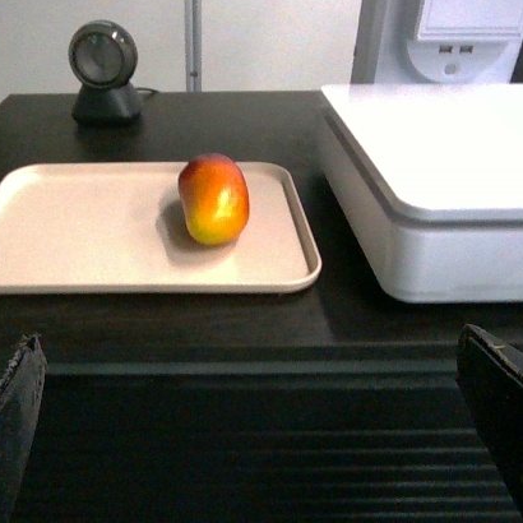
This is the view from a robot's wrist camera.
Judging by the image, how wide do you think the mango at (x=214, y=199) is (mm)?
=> Something like 56 mm.
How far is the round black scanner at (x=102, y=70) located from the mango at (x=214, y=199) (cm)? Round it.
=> That's roughly 37 cm.
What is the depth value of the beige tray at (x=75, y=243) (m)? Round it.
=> 0.45 m or so.
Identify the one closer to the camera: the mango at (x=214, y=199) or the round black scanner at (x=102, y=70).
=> It looks like the mango is nearer.
